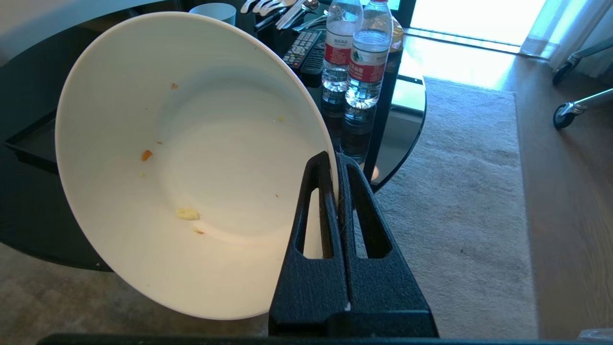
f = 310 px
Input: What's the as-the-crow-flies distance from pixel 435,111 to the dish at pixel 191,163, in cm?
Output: 129.0
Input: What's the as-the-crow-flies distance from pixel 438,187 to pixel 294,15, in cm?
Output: 70.3
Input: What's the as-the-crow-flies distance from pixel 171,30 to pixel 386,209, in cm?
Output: 92.2
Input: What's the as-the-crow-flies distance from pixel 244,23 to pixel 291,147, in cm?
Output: 80.5
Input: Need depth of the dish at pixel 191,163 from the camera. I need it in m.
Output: 0.176
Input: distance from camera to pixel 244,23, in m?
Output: 0.841
